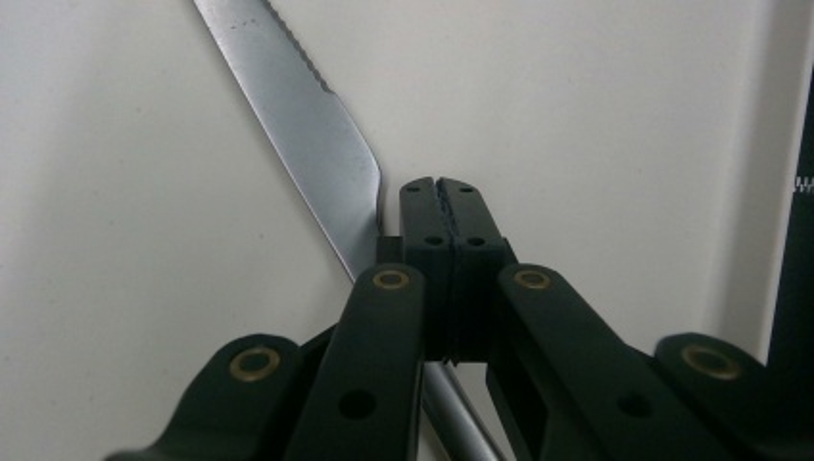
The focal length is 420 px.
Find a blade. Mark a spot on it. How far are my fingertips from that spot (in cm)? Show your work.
Where the fingertips would meet: pixel (425, 212), depth ≈ 10.8 cm
Blade: pixel (308, 123), depth ≈ 10.7 cm
Ahead = object depth - fingertip depth = 10.7 - 10.8 = -0.1 cm
Right of the fingertips ≈ -3.0 cm
Down from the fingertips ≈ -2.3 cm
Distance = √(ahead² + right² + down²) = √((-0.1)² + (-3.0)² + (-2.3)²) = 3.8 cm
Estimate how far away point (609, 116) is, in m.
0.123
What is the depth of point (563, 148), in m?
0.120
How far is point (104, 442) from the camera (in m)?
0.092
